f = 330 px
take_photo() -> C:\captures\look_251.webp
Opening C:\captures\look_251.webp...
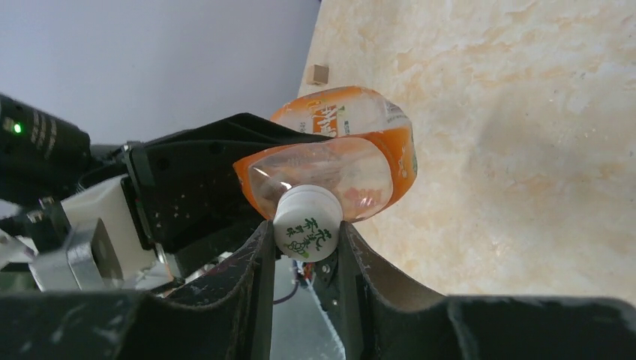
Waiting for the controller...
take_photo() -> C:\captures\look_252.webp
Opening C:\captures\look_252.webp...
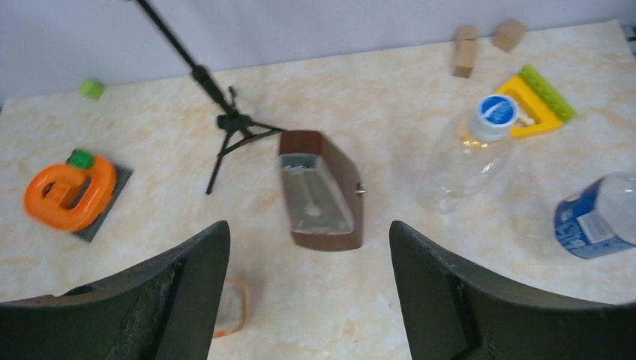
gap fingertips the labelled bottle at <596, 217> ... 0.279 metres.
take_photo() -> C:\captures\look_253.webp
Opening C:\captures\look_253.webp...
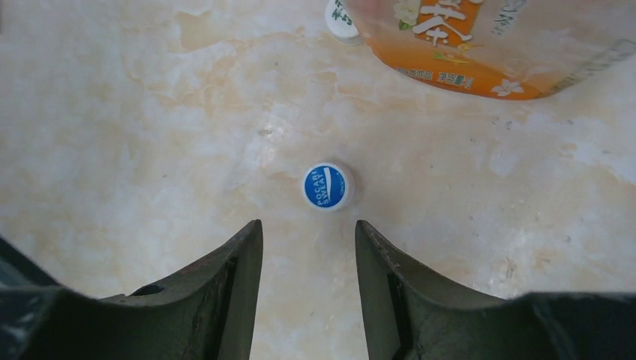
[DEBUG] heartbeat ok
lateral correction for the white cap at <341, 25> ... Right.
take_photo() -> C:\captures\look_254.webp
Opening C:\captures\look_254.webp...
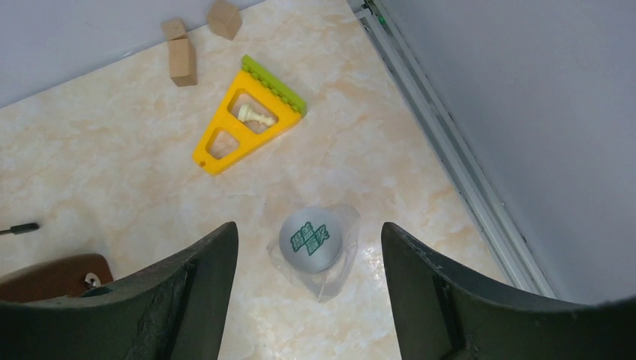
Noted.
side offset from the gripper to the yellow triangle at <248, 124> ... 0.081 metres left.
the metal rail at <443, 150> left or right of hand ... Right.
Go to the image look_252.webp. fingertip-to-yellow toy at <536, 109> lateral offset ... 0.307 metres right.
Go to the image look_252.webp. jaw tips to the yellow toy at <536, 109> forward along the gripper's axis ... 0.283 metres.
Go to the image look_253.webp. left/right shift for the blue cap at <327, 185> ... 0.009 metres right.
